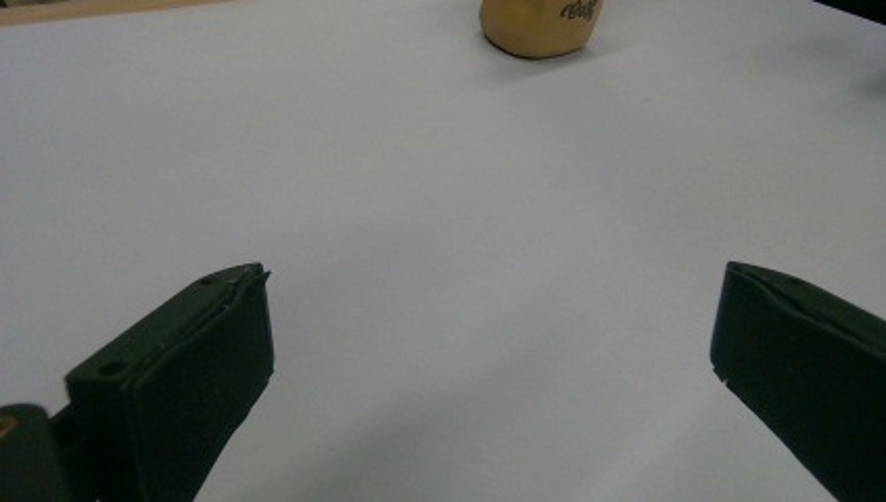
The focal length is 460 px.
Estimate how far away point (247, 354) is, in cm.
8.1
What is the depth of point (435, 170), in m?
0.221
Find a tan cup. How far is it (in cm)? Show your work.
Position in the image: (535, 28)
Opposite edges: (483, 29), (592, 29)
Apparent span = 592 - 483 = 109 px
Actual span ≈ 7.6 cm
Distance = focal length · actual span / apparent span = 460 · 7.6 / 109 = 32.1 cm
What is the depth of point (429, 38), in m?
0.326
